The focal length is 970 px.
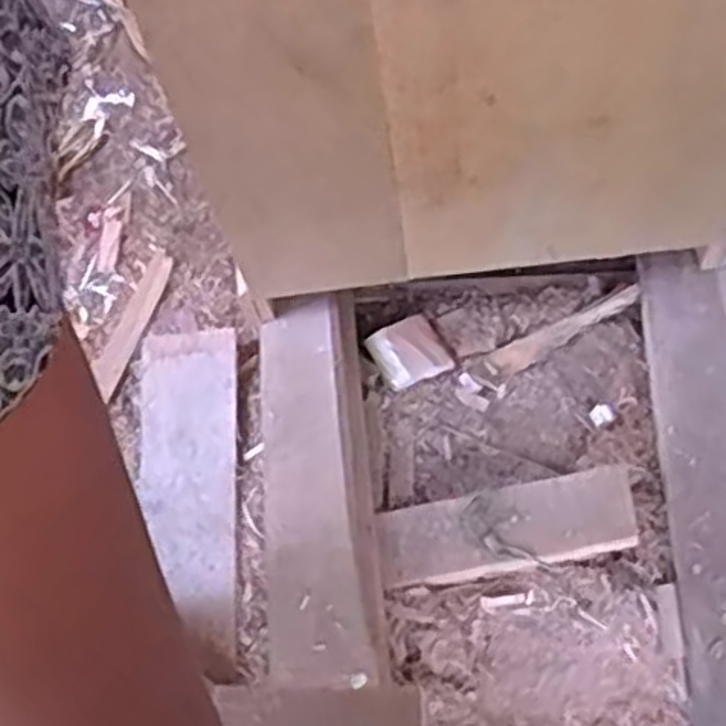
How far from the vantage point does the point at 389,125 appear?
1002mm

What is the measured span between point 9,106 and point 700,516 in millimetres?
1085

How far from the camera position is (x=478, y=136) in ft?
3.406

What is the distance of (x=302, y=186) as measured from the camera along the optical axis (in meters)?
1.070

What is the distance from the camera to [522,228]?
1158 mm

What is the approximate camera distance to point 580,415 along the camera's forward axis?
1290mm

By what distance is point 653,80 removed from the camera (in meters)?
1.022

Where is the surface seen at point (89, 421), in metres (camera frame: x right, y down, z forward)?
(-0.073, 0.016, 0.264)

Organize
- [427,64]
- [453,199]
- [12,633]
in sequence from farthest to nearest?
1. [453,199]
2. [427,64]
3. [12,633]

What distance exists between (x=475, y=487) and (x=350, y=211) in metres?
0.388

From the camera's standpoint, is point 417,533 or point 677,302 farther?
point 677,302

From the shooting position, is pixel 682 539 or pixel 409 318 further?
pixel 409 318

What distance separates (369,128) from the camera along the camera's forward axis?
1.003 m

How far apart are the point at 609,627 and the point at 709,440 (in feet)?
0.945

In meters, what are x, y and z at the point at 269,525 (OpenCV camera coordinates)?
(-0.111, 0.193, 1.160)

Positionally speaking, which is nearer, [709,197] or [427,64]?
[427,64]

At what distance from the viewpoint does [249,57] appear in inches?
36.10

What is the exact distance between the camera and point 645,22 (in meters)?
0.957

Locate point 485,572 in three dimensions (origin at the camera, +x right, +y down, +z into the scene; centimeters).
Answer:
(14.6, 24.9, 114.7)

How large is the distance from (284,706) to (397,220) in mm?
780

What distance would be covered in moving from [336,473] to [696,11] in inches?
25.65

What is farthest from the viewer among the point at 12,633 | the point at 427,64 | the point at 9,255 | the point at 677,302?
the point at 677,302

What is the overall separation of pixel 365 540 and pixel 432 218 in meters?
0.389
